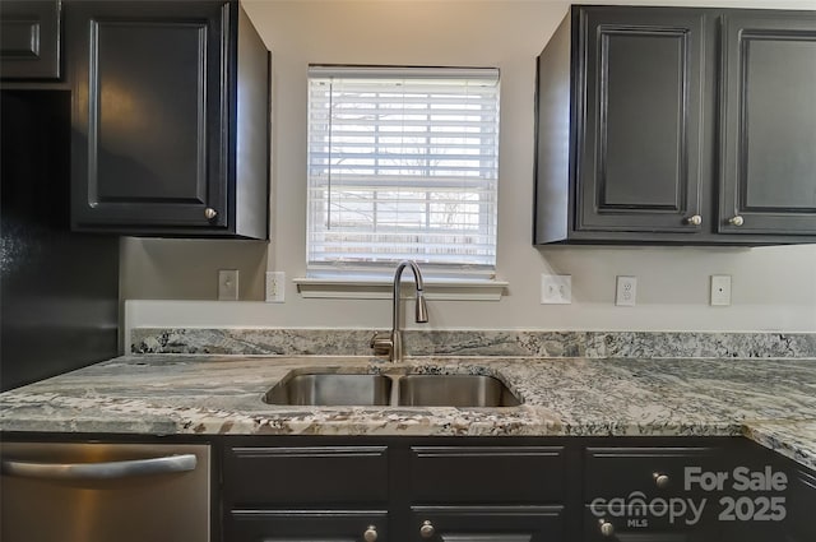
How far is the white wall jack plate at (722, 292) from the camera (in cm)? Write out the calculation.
Edge pixels: (720, 274), (720, 306)
Real span ≈ 12.6 cm
Apparent span = 306 − 274 = 32 px
Focal length ≈ 430 px
Depth = focal length × real span ÷ apparent span = 430 × 12.6 ÷ 32 = 169.3 cm
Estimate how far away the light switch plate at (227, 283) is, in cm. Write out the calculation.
Edge pixels: (228, 269), (228, 300)
Real span ≈ 12.4 cm
Apparent span = 300 − 269 = 31 px
Depth = focal length × real span ÷ apparent span = 430 × 12.4 ÷ 31 = 172.0 cm
